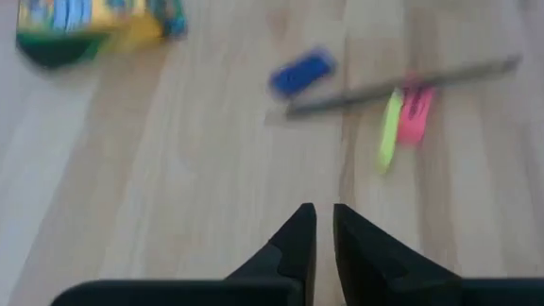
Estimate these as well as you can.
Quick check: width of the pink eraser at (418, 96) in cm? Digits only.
1.6

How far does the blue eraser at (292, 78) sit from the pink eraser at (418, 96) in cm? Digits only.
8.7

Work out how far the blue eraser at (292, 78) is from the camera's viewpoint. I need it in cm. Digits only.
21.3

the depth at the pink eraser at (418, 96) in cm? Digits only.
20.4

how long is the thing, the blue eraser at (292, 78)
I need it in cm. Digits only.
4.9

